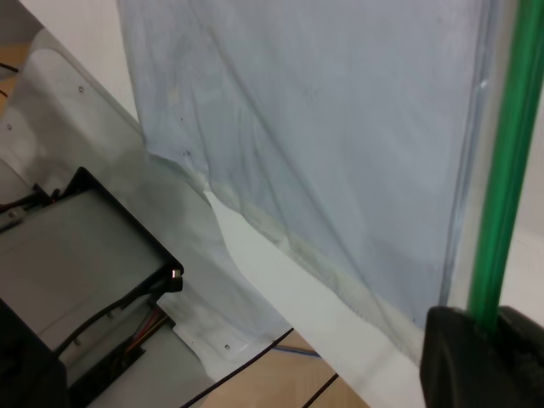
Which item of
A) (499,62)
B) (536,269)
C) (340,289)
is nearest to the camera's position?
(499,62)

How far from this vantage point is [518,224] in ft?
0.76

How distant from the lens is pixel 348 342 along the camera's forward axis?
30.1 cm

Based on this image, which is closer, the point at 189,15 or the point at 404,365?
the point at 189,15

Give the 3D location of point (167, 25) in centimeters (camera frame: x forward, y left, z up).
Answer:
(26.2, 5.1, 9.2)

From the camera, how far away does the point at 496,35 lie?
204 millimetres

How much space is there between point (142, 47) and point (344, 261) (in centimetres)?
15.6

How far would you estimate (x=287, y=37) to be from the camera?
0.782ft

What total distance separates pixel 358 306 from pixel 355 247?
37mm

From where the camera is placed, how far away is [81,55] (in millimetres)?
294

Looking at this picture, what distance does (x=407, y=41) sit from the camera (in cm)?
21.8

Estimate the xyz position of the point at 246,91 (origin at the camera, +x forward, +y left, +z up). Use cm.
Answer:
(25.9, 1.1, 5.9)

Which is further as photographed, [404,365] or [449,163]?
[404,365]

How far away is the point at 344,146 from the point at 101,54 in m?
0.14

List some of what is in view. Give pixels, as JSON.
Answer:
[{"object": "strip", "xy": [503, 170]}, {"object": "black box", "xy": [86, 256]}]

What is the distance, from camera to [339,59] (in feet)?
0.76

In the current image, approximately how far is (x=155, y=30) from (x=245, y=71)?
0.176 feet

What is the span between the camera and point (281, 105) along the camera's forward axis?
25.4 cm
